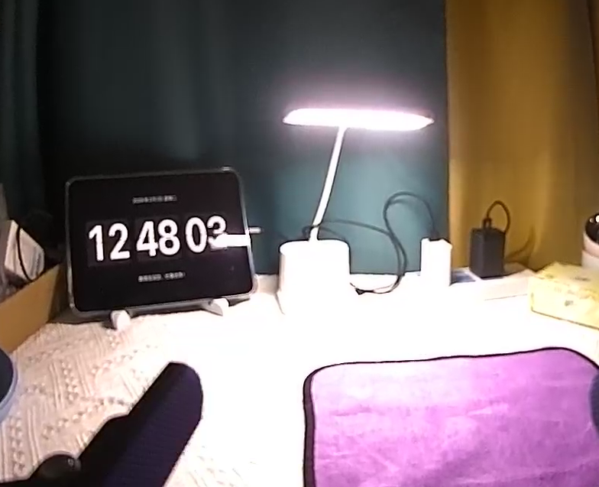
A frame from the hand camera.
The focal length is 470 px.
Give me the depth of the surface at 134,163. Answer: About 65.4 centimeters
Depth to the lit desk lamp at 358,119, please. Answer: About 48.4 centimeters
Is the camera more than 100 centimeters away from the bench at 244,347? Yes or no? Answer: No
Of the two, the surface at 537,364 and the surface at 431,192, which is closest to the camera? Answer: The surface at 537,364
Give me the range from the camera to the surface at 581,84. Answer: About 56.9 centimeters
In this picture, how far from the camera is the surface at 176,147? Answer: About 65.3 centimeters
